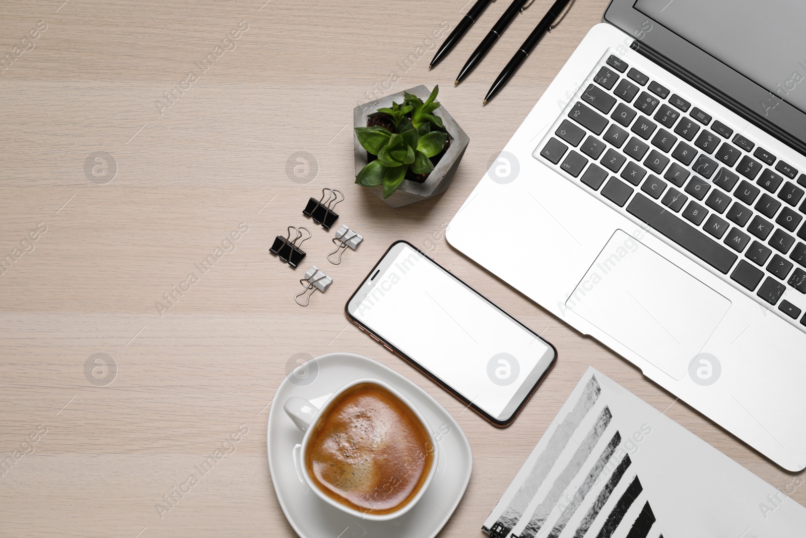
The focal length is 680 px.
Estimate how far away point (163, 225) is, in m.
0.52
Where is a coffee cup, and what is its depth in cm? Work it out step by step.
Position in the image: (365, 450)
Endpoints: (292, 397), (423, 492)
Size in the image = sqrt((423 - 292)^2 + (492 - 397)^2) = 162 px
Actual size ≈ 11.1 cm
Depth = focal length * actual size / size in the image = 680 * 11.1 / 162 = 46.6 cm
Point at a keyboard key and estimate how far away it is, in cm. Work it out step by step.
Position in the image: (682, 233)
Endpoints: (632, 201), (732, 265)
Size in the image = sqrt((732 - 632)^2 + (265 - 201)^2) = 119 px
Actual size ≈ 8.7 cm
Depth = focal length * actual size / size in the image = 680 * 8.7 / 119 = 49.7 cm
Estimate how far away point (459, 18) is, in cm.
55.2
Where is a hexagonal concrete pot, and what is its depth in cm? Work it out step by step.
Position in the image: (440, 167)
Endpoints: (369, 102), (447, 188)
Size in the image = sqrt((447 - 369)^2 + (188 - 102)^2) = 116 px
Actual size ≈ 8.2 cm
Depth = focal length * actual size / size in the image = 680 * 8.2 / 116 = 48.1 cm
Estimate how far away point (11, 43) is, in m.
0.55
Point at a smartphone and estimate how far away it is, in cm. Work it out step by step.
Position in the image: (451, 333)
Endpoints: (367, 275), (534, 391)
Size in the image = sqrt((534 - 367)^2 + (391 - 275)^2) = 203 px
Actual size ≈ 14.9 cm
Depth = focal length * actual size / size in the image = 680 * 14.9 / 203 = 49.9 cm
